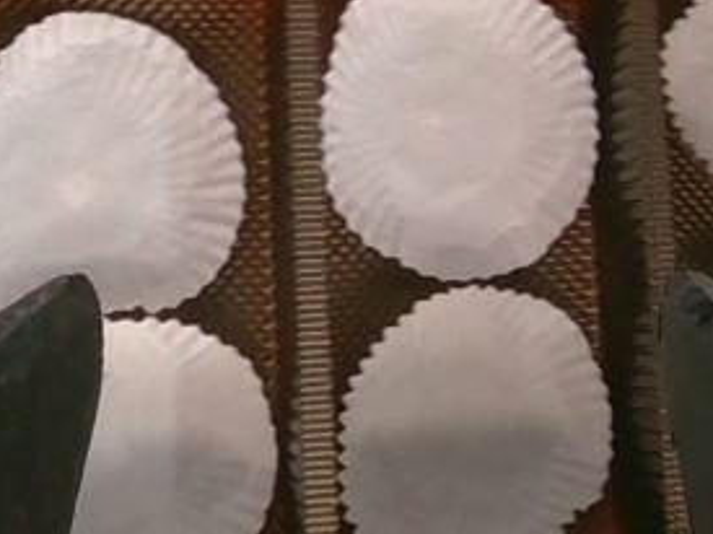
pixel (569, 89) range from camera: 14 inches.
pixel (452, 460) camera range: 13 inches.
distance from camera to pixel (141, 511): 13 inches.
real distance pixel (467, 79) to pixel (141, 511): 7 inches.
